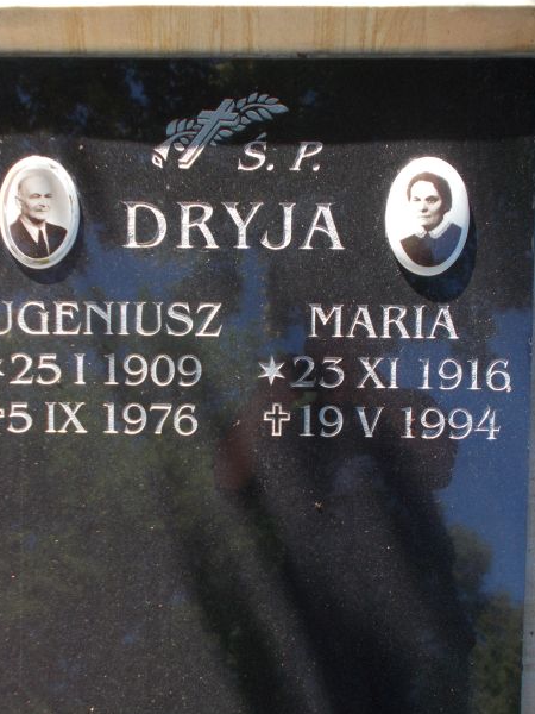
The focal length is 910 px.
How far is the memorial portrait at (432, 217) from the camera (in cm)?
91.2
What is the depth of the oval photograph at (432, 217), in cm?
91.2
